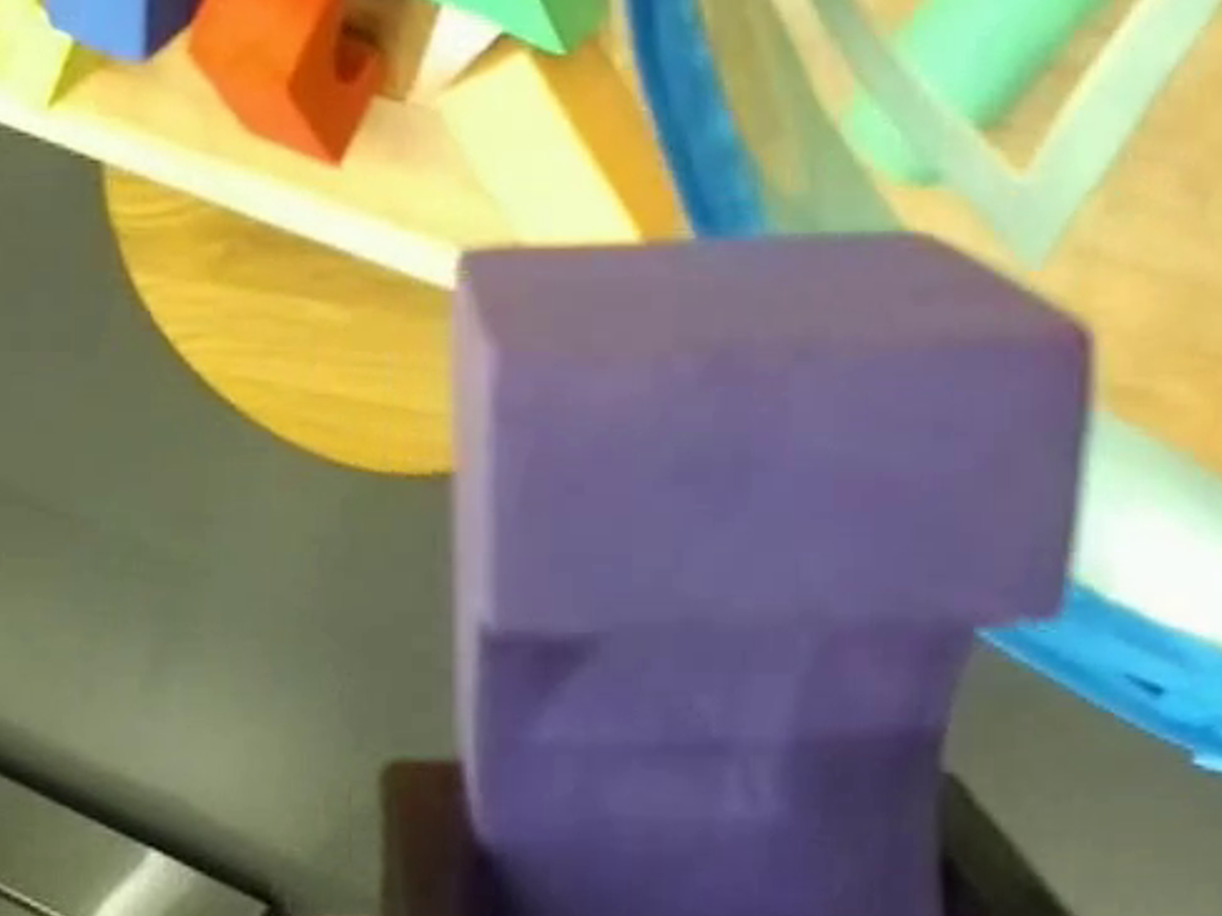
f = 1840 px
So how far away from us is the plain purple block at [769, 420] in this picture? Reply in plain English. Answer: Somewhere near 12.0 cm.
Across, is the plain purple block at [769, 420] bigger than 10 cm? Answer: Nope
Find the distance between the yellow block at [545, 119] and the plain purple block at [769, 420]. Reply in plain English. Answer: Best guess: 48.1 cm.
